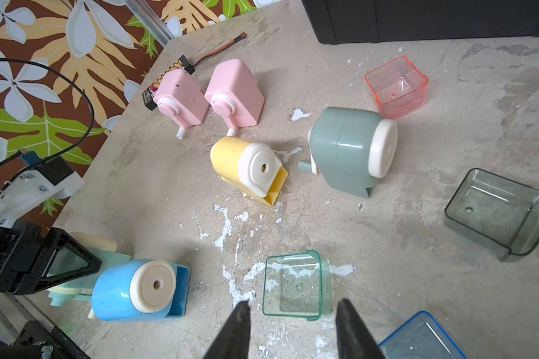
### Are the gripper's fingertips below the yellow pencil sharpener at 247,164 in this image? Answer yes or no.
yes

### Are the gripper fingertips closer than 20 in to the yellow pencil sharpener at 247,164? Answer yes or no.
yes

